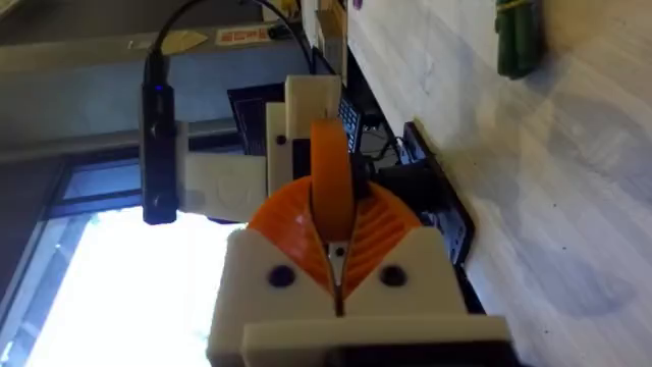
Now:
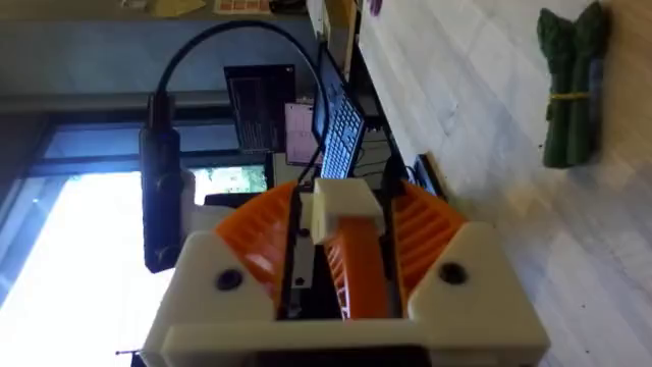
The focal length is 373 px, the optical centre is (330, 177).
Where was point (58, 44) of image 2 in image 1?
[72, 89]
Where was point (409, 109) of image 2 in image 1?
[394, 84]
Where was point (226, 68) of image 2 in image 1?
[229, 91]
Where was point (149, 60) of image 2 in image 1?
hidden
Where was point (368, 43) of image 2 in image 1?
[354, 37]
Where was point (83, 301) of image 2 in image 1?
[107, 336]
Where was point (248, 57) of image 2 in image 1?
[250, 82]
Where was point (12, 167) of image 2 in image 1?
[35, 210]
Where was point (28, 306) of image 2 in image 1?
[55, 345]
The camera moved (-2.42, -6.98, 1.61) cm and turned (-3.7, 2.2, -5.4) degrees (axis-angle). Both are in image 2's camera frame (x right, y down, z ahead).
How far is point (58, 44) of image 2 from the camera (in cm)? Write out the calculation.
Match in image 1: (72, 89)
Lens distortion: small
With the camera's turn undone = (72, 89) rotated by (3.7, -2.2, 5.4) degrees = (56, 34)
Parallax in y = 34 - 44 = -10 px
Pixels from centre = 34 - 177 = -143 px
Depth = (focal length * move down - pixels from centre * move ahead) / parallax = (373 * (-6.98) - (-143) * 1.61) / (-10) = (-2603.54 - (-230.23)) / (-10) = -2373.31 / (-10) = 237.3 cm
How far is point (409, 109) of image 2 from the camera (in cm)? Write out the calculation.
Match in image 1: (394, 84)
Lens distortion: small
With the camera's turn undone = (394, 84) rotated by (3.7, -2.2, 5.4) degrees = (390, 65)
Parallax in y = 65 - 109 = -44 px
Pixels from centre = 65 - 177 = -112 px
Depth = (focal length * move down - pixels from centre * move ahead) / parallax = (373 * (-6.98) - (-112) * 1.61) / (-44) = (-2603.54 - (-180.32)) / (-44) = -2423.22 / (-44) = 55.1 cm
